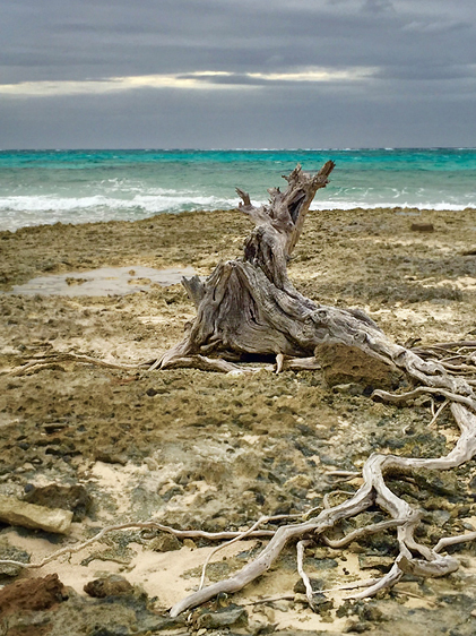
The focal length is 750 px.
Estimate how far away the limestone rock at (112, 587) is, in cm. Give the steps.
Edge pixels: (83, 590), (132, 585)
Physical span ≈ 22.2 cm
Span in the image = √((132 - 83)² + (590 - 585)²) = 49 px
Depth = focal length · physical span / span in the image = 750 · 22.2 / 49 = 339.8 cm
